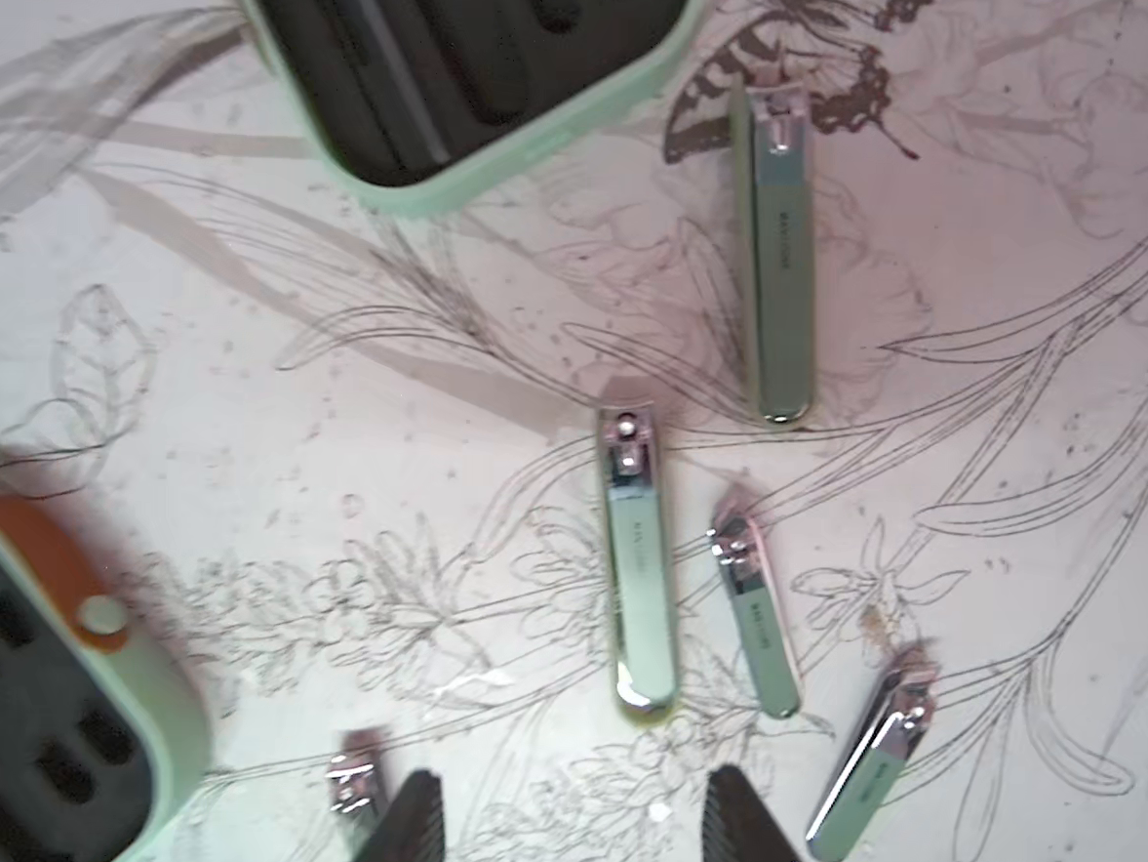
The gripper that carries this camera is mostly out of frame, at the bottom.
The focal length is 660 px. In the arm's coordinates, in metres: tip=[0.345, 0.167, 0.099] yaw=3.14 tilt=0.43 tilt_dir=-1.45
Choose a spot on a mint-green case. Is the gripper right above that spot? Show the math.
Mint-green case: at (597, 107)
Spot straight below the gripper: (595, 612)
Gap right in the picture: about 0.001 m
Gap up in the picture: about 0.124 m
Picture right, in the arm's axes = (cos(yaw), sin(yaw)) = (cos(3.14), sin(3.14)) = (-1.000, 0.002)
Picture up, in the arm's axes = (-sin(yaw), cos(yaw)) = (-0.002, -1.000)
Move = gap right * picture right + gap up * picture up = 0.001 * (-1.000, 0.002) + 0.124 * (-0.002, -1.000) = (-0.001, -0.124) m
New position = tip + move = (0.345, 0.167) + (-0.001, -0.124) = (0.344, 0.043) m
Distance to move = sqrt((-0.001)^2 + (-0.124)^2) = 0.124 m
Lined up (within 0.02 m)? 0.124 >= 0.02, so no
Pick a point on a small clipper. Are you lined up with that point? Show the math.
Small clipper: at (766, 111)
Spot straight below the gripper: (595, 612)
Gap right in the picture: about 0.042 m
Gap up in the picture: about 0.122 m
Picture right, in the arm's axes = (cos(yaw), sin(yaw)) = (cos(3.14), sin(3.14)) = (-1.000, 0.002)
Picture up, in the arm's axes = (-sin(yaw), cos(yaw)) = (-0.002, -1.000)
Move = gap right * picture right + gap up * picture up = 0.042 * (-1.000, 0.002) + 0.122 * (-0.002, -1.000) = (-0.042, -0.122) m
New position = tip + move = (0.345, 0.167) + (-0.042, -0.122) = (0.303, 0.045) m
Distance to move = sqrt((-0.042)^2 + (-0.122)^2) = 0.129 m
Lined up (within 0.02 m)? 0.129 >= 0.02, so no
